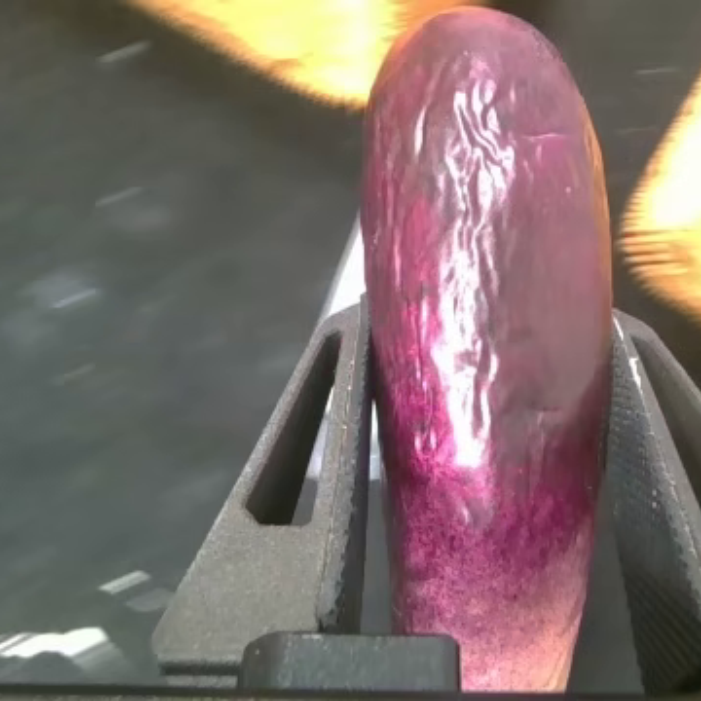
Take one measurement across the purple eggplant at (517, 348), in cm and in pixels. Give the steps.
Actual size ≈ 4.0 cm
Opposite edges: (372, 355), (610, 345)
Size in pixels = √((610 − 372)² + (355 − 345)²) = 238 px
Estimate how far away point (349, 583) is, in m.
0.082
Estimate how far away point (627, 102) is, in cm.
24.2
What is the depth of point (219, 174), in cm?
21.5
